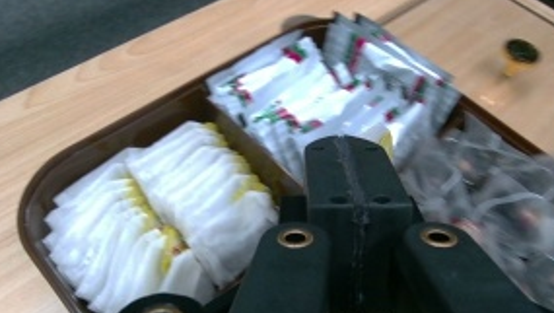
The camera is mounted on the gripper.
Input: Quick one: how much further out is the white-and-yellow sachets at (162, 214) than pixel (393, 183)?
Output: About 14.9 centimetres.
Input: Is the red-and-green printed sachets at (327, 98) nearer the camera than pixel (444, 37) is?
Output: Yes.
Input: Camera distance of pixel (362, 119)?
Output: About 26.0 centimetres.
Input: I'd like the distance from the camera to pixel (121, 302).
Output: About 21.0 centimetres.
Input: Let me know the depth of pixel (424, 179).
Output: About 24.0 centimetres.
